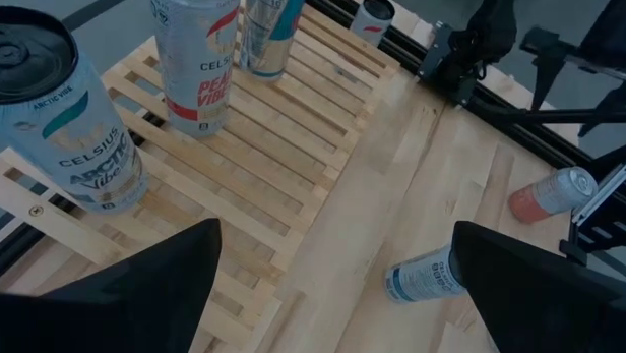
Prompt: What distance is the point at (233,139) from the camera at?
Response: Around 336 mm.

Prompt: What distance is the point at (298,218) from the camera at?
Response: Around 319 mm.

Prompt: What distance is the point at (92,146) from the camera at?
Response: Around 190 mm.

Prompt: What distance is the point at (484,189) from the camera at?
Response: Around 631 mm.

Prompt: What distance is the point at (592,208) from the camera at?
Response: Around 658 mm.

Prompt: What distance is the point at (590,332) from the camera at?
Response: Around 61 mm.

